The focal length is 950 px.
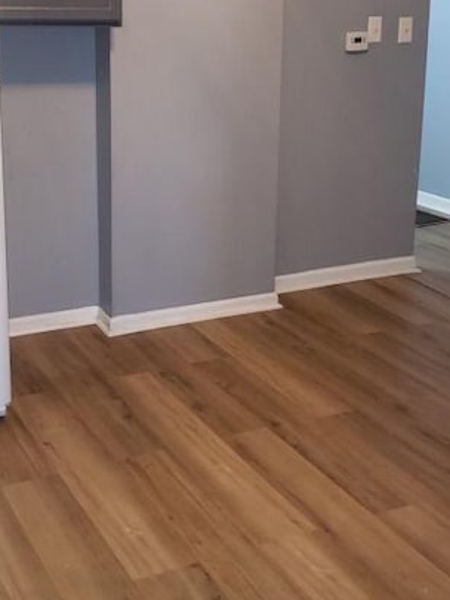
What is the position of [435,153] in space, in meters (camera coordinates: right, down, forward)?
(1.31, -0.91, 5.92)

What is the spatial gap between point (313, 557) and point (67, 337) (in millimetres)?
1698

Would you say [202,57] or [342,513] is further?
[202,57]

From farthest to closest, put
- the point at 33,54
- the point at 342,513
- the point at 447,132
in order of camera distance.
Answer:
the point at 447,132
the point at 33,54
the point at 342,513

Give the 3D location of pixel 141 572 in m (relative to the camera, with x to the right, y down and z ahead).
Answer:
(-0.21, 0.66, 2.39)

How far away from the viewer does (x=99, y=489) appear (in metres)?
2.75

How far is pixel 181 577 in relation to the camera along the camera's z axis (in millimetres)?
2379

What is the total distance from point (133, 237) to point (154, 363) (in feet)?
1.75

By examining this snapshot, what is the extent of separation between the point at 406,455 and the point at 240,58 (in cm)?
173

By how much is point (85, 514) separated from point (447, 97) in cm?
400

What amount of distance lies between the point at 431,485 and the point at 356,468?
22cm

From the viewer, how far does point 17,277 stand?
380 cm

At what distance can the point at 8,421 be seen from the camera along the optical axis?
314 cm

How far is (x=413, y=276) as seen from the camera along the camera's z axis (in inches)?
186

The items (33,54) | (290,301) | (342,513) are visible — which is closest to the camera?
(342,513)

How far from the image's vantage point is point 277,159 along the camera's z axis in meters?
4.10

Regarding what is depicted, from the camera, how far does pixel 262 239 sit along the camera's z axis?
4.12m

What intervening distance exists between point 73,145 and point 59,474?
1.46 meters

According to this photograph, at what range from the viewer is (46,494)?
2712 millimetres

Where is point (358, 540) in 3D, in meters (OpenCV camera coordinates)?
(0.35, 0.62, 2.56)

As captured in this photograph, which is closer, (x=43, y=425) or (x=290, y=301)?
(x=43, y=425)

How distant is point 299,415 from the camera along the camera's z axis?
3.25 m

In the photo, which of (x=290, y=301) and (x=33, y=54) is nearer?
(x=33, y=54)
